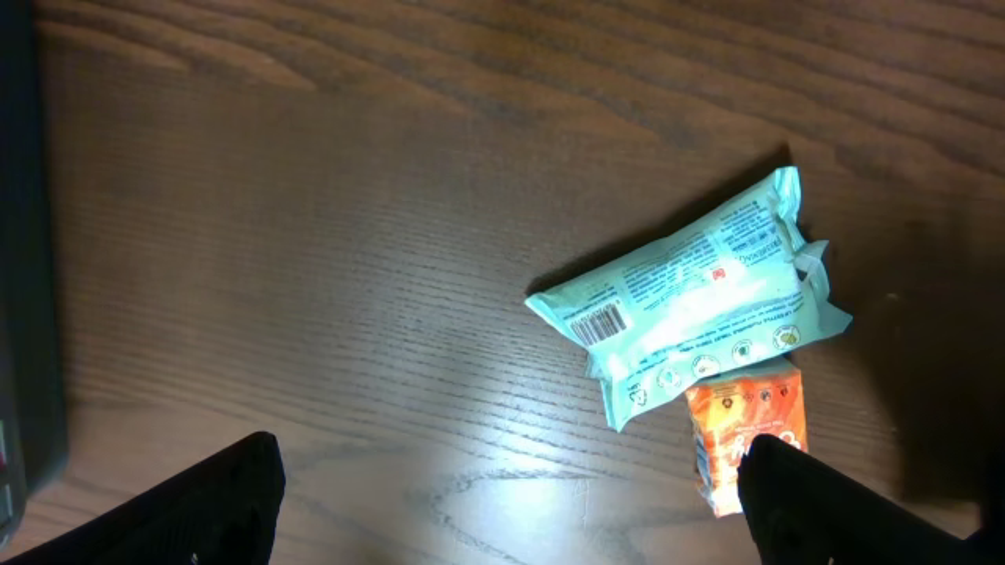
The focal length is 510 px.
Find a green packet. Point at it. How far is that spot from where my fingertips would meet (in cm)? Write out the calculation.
Where the fingertips would meet: pixel (501, 463), depth ≈ 9.5 cm
Green packet: pixel (707, 303), depth ≈ 22.9 cm
Ahead = object depth - fingertip depth = 22.9 - 9.5 = 13.4 cm
Right of the fingertips ≈ 9.1 cm
Down from the fingertips ≈ -2.4 cm
Total distance = sqrt(ahead^2 + right^2 + down^2) = sqrt(13.4^2 + 9.1^2 + (-2.4)^2) = 16.4 cm
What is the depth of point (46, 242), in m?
0.260
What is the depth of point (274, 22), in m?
0.228
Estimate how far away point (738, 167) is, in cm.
23.6
